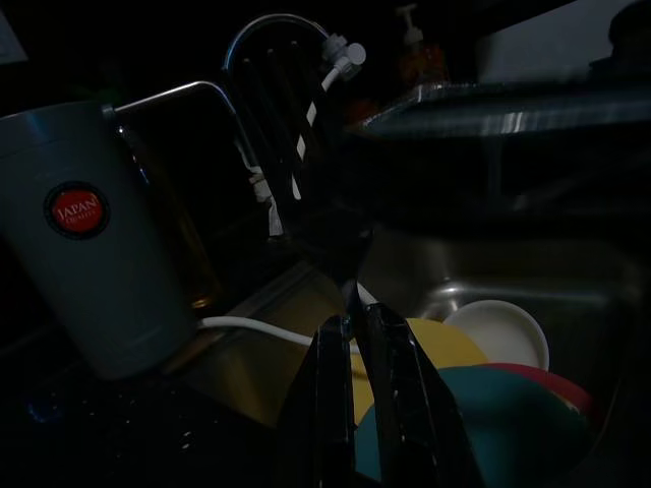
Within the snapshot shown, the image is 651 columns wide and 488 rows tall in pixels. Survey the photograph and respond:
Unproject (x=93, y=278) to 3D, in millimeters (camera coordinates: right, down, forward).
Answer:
(-199, 28, 345)

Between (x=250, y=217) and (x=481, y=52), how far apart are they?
0.56 meters

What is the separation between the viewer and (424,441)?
67 mm

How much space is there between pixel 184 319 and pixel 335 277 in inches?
12.99

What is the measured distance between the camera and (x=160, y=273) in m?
0.39

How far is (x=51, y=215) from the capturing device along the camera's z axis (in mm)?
323

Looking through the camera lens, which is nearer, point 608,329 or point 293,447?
point 293,447

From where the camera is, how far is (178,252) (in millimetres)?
455

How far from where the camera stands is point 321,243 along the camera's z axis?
12.2cm

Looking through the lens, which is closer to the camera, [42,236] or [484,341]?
[42,236]

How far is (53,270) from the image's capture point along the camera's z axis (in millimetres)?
336

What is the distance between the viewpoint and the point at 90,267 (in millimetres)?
342

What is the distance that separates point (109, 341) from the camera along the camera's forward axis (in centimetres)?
36.2

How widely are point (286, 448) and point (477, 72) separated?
2.854ft

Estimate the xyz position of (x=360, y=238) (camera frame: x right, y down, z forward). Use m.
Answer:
(0.009, -0.002, 0.119)

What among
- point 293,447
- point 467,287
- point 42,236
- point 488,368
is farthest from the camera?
point 467,287

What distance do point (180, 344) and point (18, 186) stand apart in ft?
0.62

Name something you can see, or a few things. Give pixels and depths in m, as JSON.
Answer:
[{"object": "white dish", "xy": [498, 333], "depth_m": 0.529}]
